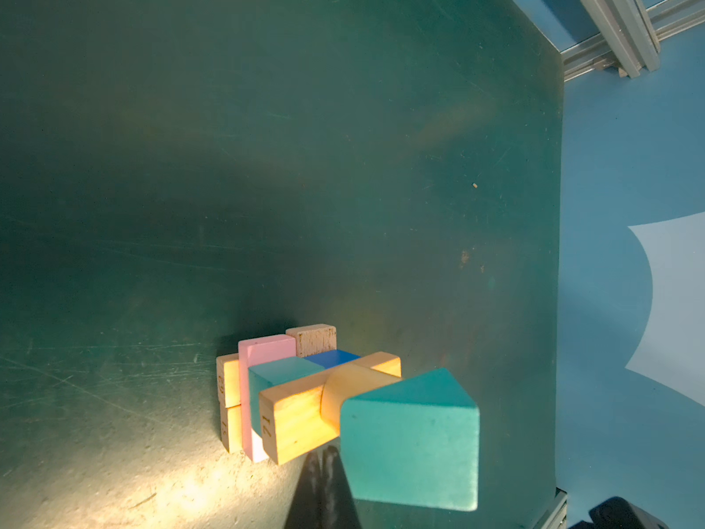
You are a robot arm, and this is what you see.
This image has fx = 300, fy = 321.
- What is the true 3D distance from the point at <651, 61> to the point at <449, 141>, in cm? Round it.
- It comes to 39 cm.
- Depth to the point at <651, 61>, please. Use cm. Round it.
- Approximately 49 cm.
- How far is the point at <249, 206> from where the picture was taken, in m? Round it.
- Roughly 0.18 m.
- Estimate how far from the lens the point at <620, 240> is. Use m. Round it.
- Depth: 0.52 m.
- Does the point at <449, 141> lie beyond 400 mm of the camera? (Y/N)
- N.
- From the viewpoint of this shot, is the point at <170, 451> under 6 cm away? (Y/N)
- N.
